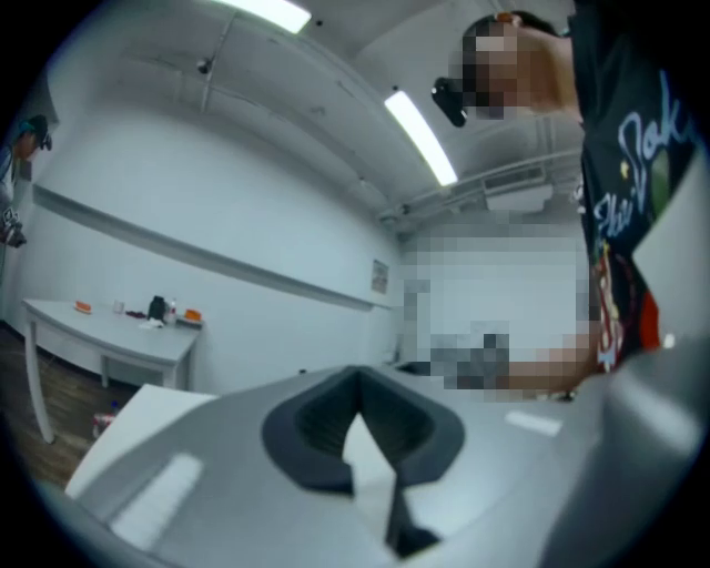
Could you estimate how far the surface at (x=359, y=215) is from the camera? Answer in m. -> 2.71 metres
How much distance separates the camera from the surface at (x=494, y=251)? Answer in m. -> 2.24 metres
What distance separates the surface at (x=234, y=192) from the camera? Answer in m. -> 1.40 metres
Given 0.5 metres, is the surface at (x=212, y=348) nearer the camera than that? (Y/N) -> N
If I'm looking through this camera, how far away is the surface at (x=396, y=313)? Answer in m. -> 3.21 metres
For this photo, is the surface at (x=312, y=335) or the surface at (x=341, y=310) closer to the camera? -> the surface at (x=312, y=335)
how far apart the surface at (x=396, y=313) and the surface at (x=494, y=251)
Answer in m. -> 2.06 metres
